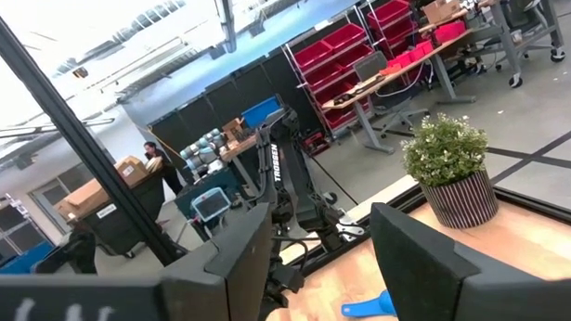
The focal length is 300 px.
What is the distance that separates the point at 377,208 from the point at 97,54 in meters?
4.49

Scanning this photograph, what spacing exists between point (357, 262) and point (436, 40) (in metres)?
3.42

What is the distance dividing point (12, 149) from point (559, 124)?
5.96 meters

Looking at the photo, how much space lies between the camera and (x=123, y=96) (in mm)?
4590

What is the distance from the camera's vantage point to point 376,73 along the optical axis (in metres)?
3.67

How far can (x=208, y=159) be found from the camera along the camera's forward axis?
9.012 feet

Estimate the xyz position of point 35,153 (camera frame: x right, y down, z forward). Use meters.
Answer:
(-3.435, -0.095, 4.136)

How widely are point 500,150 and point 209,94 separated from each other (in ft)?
12.21

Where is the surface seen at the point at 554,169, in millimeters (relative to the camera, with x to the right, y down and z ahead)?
(1662, 54, 1796)

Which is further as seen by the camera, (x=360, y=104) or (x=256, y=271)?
(x=360, y=104)

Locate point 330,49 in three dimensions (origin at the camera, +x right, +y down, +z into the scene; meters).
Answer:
(0.671, -1.632, 4.400)

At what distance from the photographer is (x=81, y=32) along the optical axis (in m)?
3.41

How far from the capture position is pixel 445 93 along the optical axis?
12.802ft

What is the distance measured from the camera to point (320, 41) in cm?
445.2

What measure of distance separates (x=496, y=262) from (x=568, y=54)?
4.45 meters

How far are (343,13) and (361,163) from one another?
2504 mm

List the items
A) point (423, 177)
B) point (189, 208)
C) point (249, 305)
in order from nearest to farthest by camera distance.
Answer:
point (249, 305), point (423, 177), point (189, 208)

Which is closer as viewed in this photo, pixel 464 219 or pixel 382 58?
pixel 464 219

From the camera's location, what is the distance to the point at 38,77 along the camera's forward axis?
0.60 metres

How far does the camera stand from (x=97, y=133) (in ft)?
15.10

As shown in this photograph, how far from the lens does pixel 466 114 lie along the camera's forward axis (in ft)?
10.35

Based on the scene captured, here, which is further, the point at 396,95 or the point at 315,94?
the point at 315,94

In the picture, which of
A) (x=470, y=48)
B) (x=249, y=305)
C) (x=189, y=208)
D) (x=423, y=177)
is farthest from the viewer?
(x=470, y=48)
